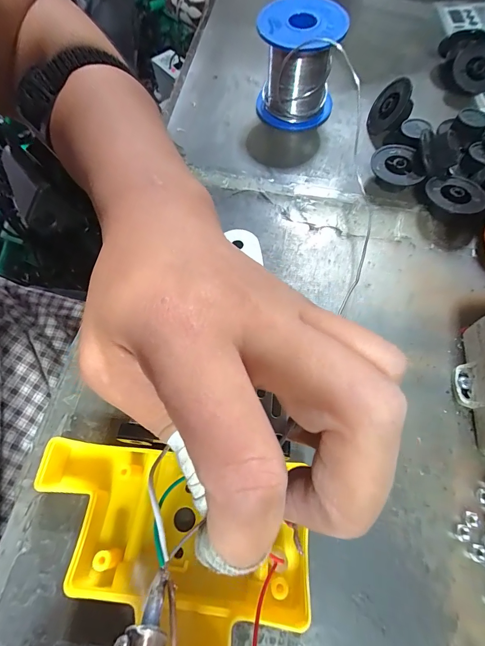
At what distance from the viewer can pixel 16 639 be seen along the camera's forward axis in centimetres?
14.6

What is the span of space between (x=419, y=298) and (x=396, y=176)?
0.089 metres

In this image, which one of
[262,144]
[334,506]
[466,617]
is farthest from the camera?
[262,144]

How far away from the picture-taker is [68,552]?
0.159m

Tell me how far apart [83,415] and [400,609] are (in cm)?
18.3

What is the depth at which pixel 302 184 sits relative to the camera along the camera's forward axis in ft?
0.796

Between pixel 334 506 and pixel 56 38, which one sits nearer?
pixel 334 506

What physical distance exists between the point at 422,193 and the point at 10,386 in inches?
13.71

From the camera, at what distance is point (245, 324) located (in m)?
0.088

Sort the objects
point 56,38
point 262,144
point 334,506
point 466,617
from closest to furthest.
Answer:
point 334,506, point 466,617, point 56,38, point 262,144

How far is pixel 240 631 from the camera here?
14.7cm

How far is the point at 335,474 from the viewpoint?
72 mm

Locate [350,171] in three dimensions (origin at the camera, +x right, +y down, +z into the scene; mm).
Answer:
(82, -114, 245)

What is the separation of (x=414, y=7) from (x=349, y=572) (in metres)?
0.506

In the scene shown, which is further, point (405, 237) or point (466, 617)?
point (405, 237)

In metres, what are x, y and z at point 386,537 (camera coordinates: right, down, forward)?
(0.070, 0.105, 0.159)

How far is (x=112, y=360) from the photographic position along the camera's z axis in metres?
0.108

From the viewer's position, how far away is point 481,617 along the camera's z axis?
0.480ft

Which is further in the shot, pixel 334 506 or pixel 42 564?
pixel 42 564

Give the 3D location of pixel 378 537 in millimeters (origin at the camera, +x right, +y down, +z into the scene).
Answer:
(67, 105, 159)

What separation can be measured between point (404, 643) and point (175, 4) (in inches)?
60.69

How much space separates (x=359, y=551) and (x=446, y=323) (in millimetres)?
136

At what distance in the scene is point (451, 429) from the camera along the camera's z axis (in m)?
0.175
